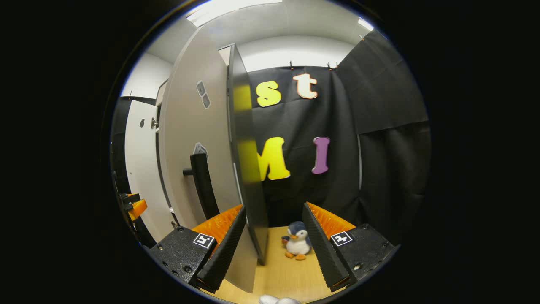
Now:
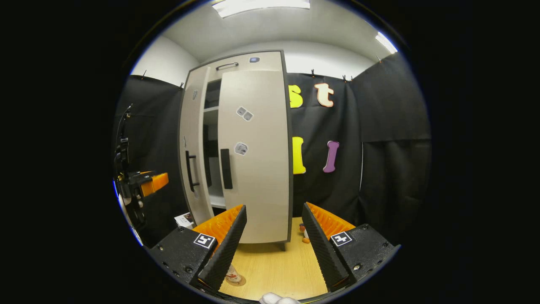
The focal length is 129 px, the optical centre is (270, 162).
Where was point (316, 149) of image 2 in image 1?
[301, 148]
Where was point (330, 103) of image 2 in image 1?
[314, 94]
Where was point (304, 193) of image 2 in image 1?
[291, 200]
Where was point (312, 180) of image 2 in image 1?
[301, 184]
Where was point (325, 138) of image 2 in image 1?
[311, 135]
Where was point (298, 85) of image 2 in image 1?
[275, 81]
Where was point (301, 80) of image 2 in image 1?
[277, 74]
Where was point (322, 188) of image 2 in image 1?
[315, 191]
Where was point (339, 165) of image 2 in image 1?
[332, 163]
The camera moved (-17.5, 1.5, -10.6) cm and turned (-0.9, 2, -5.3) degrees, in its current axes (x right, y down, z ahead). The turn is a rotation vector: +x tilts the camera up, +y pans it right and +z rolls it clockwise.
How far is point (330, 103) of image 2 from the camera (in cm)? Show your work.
Same point in image 1: (314, 94)
Lens distortion: too large to triangulate
Depth by eye: about 93.1 cm
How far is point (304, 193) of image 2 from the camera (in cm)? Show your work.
Same point in image 1: (291, 200)
Lens distortion: too large to triangulate
Depth by eye: about 104.0 cm
